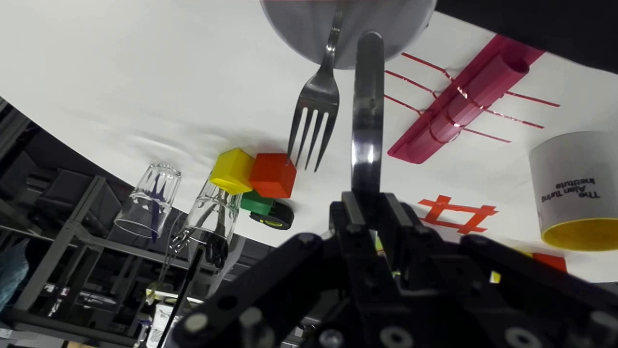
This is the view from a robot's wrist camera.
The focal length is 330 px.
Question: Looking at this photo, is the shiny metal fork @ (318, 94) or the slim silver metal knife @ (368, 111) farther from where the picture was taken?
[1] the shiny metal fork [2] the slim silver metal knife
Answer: [1] the shiny metal fork

